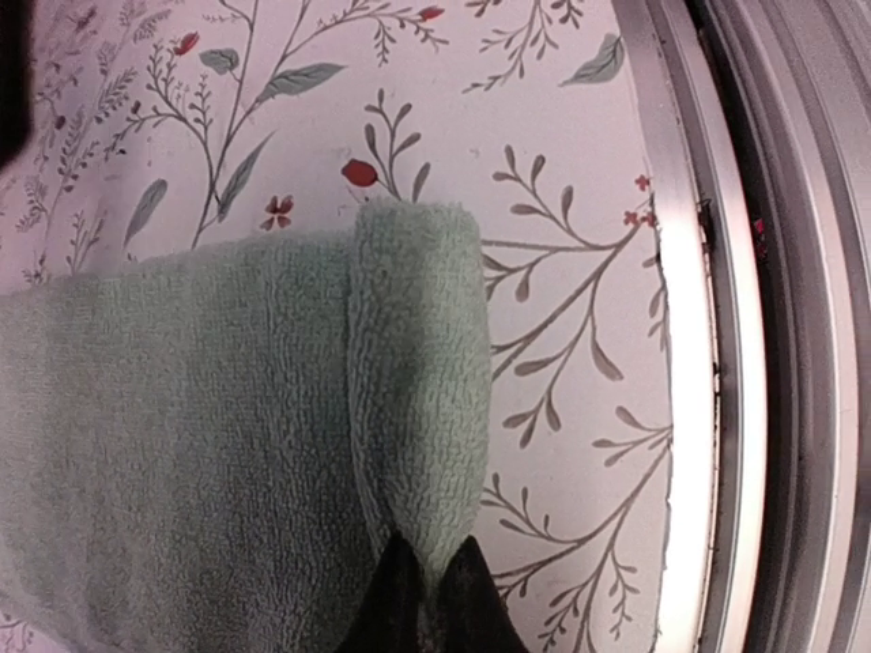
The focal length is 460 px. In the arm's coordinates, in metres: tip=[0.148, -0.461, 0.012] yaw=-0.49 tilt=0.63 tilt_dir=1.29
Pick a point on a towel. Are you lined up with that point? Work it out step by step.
Towel: at (232, 414)
Going straight down, the gripper lands at: (433, 554)
Gap right in the image ≈ -0.051 m
Gap up in the image ≈ 0.030 m
Image right, in the arm's axes = (cos(yaw), sin(yaw)) = (cos(-0.49), sin(-0.49)) = (0.882, -0.471)
Image up, in the arm's axes = (-sin(yaw), cos(yaw)) = (0.471, 0.882)
Move = gap right * image right + gap up * image up = -0.051 * (0.882, -0.471) + 0.030 * (0.471, 0.882) = (-0.031, 0.050) m
Goal = tip + move = (0.148, -0.461) + (-0.031, 0.050) = (0.117, -0.411) m
Length of the move = sqrt((-0.031)^2 + 0.050^2) = 0.059 m
Lined up (within 0.02 m)? 0.059 >= 0.02, so no
